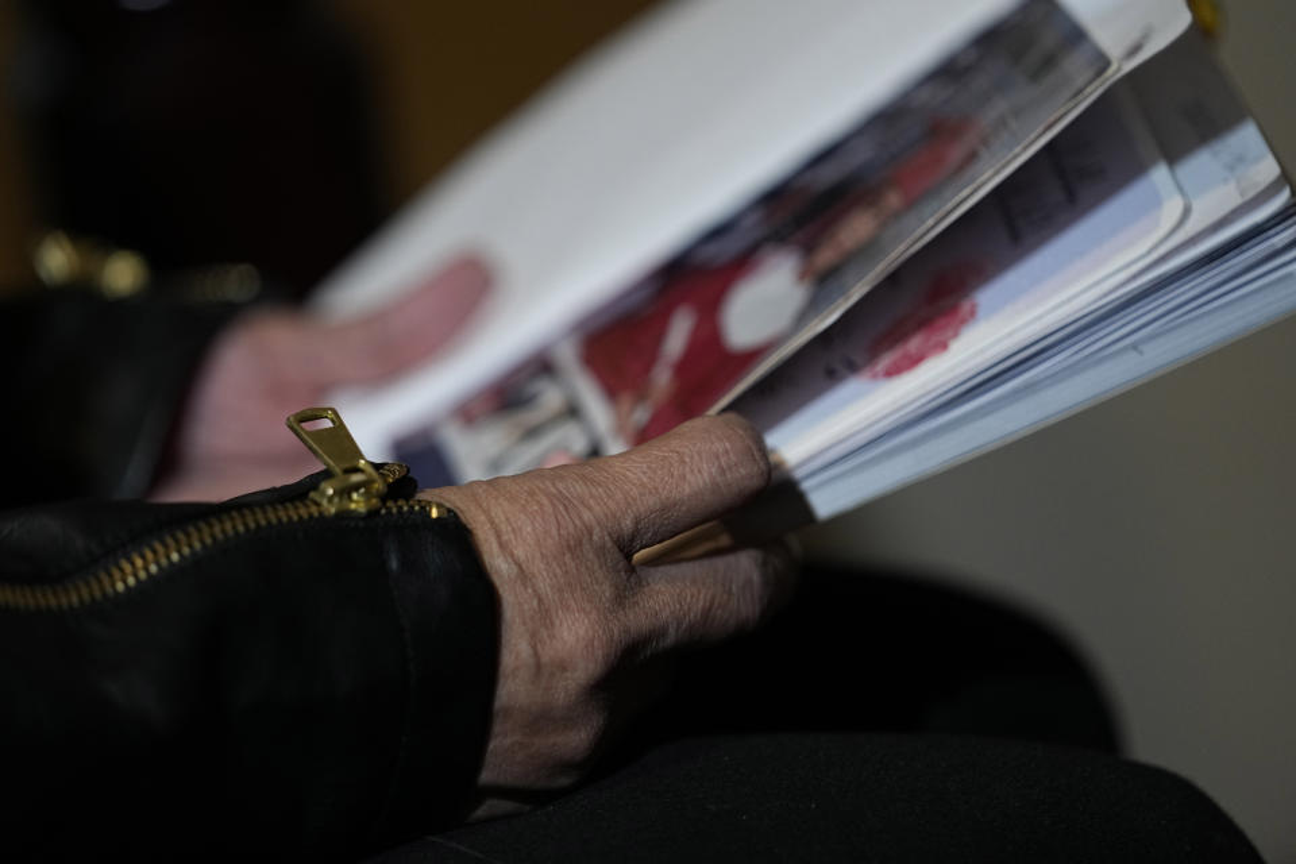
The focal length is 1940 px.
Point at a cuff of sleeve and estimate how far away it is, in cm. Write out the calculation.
Location: (440, 678)
Edges: (429, 832), (451, 516)
Apparent span = √((451 − 429)² + (832 − 516)²) = 317 px
True span ≈ 8.1 cm
Distance = focal length × true span / apparent span = 1940 × 8.1 / 317 = 49.6 cm
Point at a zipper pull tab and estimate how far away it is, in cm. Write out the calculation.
Location: (340, 462)
Edges: (305, 408), (367, 512)
Apparent span = √((367 − 305)² + (512 − 408)²) = 121 px
True span ≈ 3.1 cm
Distance = focal length × true span / apparent span = 1940 × 3.1 / 121 = 49.7 cm
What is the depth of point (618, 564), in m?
0.526
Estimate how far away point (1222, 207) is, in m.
0.546
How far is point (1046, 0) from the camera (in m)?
0.687
